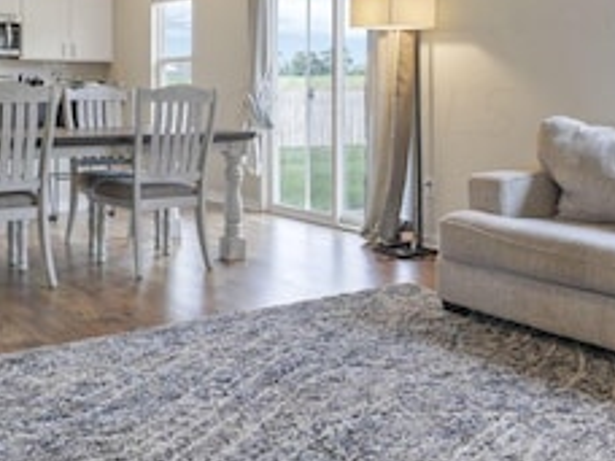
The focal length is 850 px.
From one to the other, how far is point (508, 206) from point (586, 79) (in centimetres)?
94

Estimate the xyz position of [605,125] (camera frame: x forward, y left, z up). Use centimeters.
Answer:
(396, -142, 51)

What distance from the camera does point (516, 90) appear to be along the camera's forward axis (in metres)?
4.40

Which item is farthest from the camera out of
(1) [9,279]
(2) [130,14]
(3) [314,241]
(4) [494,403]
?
(2) [130,14]

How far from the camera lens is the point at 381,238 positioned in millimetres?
5217

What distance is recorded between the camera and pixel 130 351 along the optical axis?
3.18m

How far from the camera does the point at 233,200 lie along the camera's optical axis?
480 cm

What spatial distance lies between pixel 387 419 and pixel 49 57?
7.05 m

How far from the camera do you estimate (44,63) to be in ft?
28.7

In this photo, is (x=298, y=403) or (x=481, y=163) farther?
(x=481, y=163)

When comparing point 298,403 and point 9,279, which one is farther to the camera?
point 9,279

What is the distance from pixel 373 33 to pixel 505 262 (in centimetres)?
244

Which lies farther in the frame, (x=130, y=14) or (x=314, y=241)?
(x=130, y=14)

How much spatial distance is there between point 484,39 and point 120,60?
5.20 meters

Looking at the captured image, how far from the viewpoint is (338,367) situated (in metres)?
2.99

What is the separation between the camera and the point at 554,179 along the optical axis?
3.62 m

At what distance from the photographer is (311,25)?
6079 mm

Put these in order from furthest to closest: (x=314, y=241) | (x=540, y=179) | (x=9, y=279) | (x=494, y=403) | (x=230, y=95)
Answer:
(x=230, y=95), (x=314, y=241), (x=9, y=279), (x=540, y=179), (x=494, y=403)

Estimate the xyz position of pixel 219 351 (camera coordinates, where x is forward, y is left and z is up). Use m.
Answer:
(3.18, 0.31, -0.42)

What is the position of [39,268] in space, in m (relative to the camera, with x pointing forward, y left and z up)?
(4.61, 1.41, -0.18)

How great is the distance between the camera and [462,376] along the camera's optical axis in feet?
9.50

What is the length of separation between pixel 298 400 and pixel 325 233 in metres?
3.04

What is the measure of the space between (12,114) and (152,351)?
155 cm
